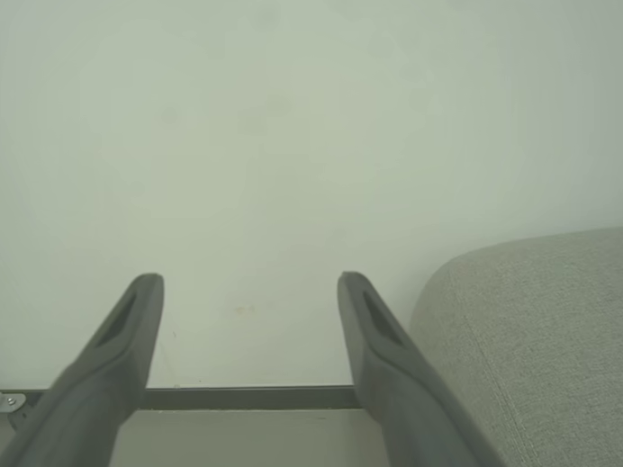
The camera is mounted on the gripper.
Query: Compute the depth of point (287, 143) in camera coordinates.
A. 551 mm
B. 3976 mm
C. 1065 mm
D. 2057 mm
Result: A
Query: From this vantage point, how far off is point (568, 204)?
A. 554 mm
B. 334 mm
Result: A
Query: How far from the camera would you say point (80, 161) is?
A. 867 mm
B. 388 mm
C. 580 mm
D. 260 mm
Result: C
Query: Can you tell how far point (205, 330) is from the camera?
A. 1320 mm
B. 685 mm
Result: B
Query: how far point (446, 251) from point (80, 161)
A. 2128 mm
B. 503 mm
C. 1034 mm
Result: B
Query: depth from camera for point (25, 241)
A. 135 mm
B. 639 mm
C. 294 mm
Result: B
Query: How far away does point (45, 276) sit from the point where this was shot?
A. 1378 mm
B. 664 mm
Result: B
